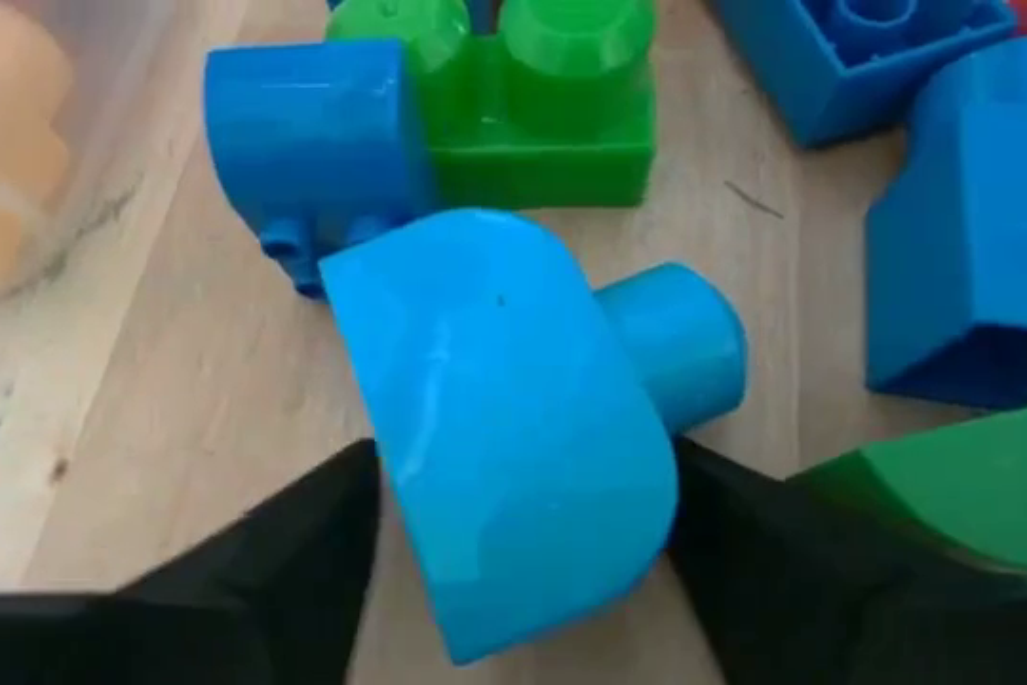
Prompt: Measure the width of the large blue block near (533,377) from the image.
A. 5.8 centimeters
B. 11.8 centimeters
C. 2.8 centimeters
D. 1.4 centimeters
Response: A. 5.8 centimeters

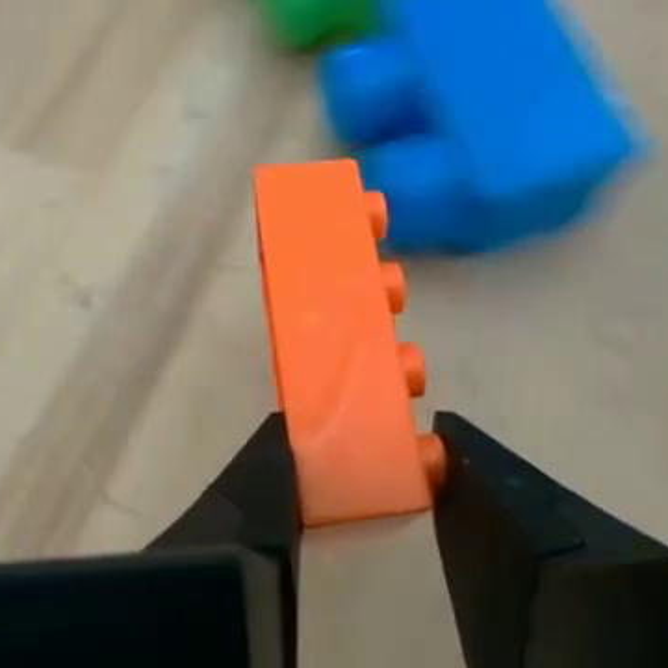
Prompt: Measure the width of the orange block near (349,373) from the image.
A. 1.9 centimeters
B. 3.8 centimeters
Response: A. 1.9 centimeters

